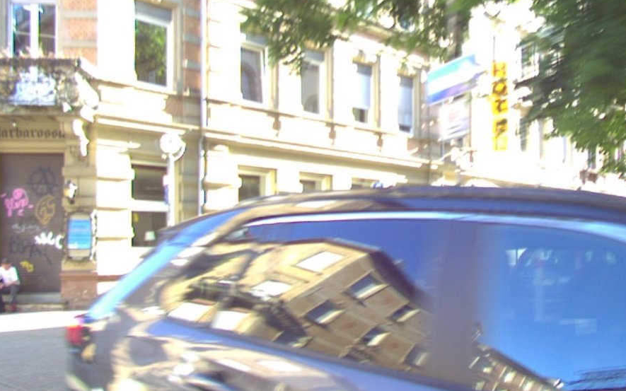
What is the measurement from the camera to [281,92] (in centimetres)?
2015

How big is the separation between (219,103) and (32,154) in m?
4.57

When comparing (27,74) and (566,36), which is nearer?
(566,36)

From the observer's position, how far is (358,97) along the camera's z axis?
74.7 feet

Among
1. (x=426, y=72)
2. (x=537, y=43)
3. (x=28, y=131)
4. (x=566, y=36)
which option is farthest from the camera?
(x=28, y=131)

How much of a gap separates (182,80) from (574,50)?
1508cm

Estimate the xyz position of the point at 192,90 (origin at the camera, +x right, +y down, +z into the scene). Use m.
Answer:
(-2.96, -2.54, 18.07)

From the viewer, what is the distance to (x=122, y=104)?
16.8 m

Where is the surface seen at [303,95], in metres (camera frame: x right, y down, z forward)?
(-0.24, -3.13, 23.05)

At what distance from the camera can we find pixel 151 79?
17767 millimetres

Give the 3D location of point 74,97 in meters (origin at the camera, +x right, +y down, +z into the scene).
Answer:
(-5.03, -2.01, 15.65)

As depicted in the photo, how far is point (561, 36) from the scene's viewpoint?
3.92 metres

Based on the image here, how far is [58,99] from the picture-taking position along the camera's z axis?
16.5 metres

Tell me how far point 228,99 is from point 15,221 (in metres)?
5.84

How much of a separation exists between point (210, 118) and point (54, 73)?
13.2ft

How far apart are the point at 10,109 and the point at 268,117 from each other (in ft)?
22.0

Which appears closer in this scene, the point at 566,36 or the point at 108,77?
the point at 566,36

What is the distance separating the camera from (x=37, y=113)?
15.8m

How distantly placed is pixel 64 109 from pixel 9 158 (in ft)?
7.21

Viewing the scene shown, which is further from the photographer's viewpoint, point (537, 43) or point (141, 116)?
point (141, 116)

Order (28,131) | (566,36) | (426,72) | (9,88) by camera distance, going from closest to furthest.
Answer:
(566,36), (426,72), (9,88), (28,131)

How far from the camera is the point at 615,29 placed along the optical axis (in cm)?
345

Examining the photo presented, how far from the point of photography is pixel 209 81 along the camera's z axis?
726 inches
